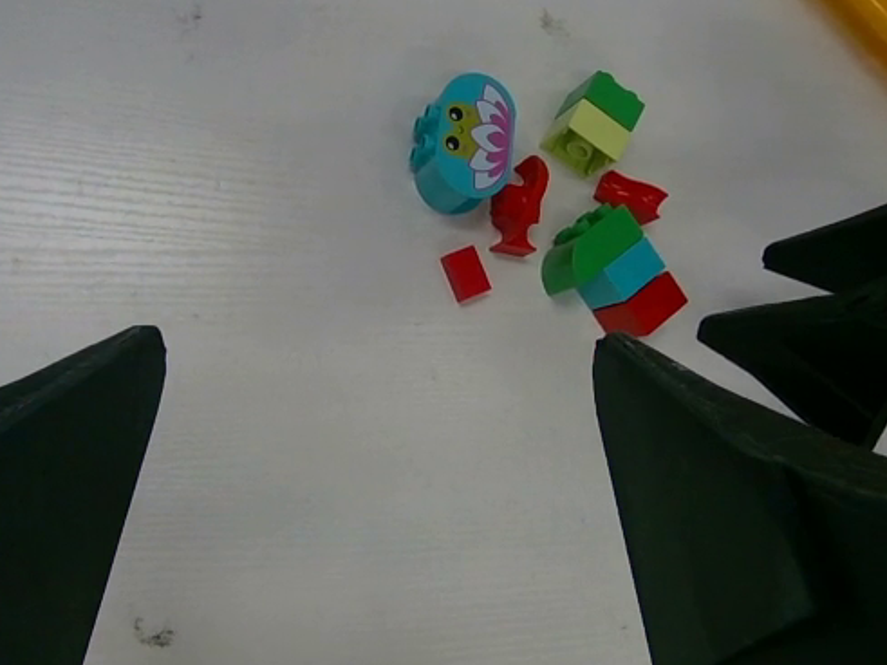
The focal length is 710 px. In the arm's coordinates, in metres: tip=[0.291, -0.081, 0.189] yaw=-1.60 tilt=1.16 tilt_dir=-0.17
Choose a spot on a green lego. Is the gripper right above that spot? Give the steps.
Green lego: pixel (606, 234)
Spot straight below the gripper: (265, 398)
Offset right in the image ≈ 0.154 m
Offset up in the image ≈ 0.080 m
Image right, in the arm's axes = (cos(yaw), sin(yaw)) = (cos(-1.60), sin(-1.60)) = (-0.029, -1.000)
Image up, in the arm's axes = (-sin(yaw), cos(yaw)) = (1.000, -0.029)
Move = offset right × image right + offset up × image up = 0.154 × (-0.029, -1.000) + 0.080 × (1.000, -0.029) = (0.076, -0.156) m
Target = tip + move = (0.291, -0.081) + (0.076, -0.156) = (0.367, -0.237) m
Length of the move = √(0.076² + (-0.156)²) = 0.174 m
Lined up (within 0.02 m)? 0.174 ≥ 0.02, so no
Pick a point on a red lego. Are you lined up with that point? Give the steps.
Red lego: pixel (517, 203)
Spot straight below the gripper: (265, 398)
Offset right in the image ≈ 0.114 m
Offset up in the image ≈ 0.094 m
Image right, in the arm's axes = (cos(yaw), sin(yaw)) = (cos(-1.60), sin(-1.60)) = (-0.029, -1.000)
Image up, in the arm's axes = (-sin(yaw), cos(yaw)) = (1.000, -0.029)
Move = offset right × image right + offset up × image up = 0.114 × (-0.029, -1.000) + 0.094 × (1.000, -0.029) = (0.091, -0.117) m
Target = tip + move = (0.291, -0.081) + (0.091, -0.117) = (0.382, -0.198) m
Length of the move = √(0.091² + (-0.117)²) = 0.148 m
Lined up (within 0.02 m)? 0.148 ≥ 0.02, so no
